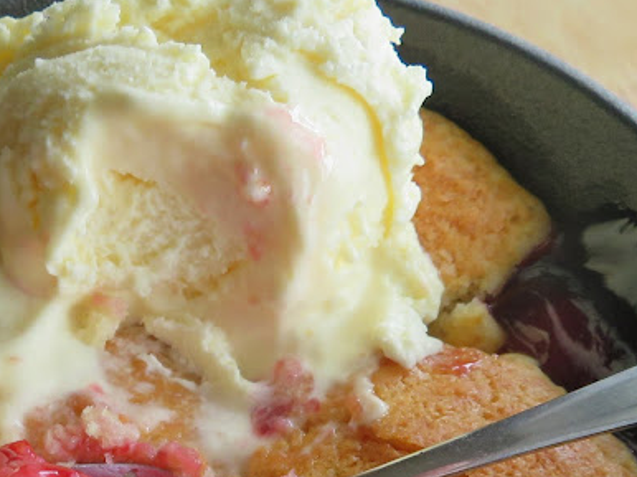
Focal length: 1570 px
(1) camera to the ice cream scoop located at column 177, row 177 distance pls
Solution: 25.0cm
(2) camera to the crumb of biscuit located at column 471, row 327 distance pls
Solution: 27.1cm
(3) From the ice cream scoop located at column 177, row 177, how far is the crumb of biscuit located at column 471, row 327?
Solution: 5.9cm
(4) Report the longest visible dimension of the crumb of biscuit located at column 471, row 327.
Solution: 1.2cm
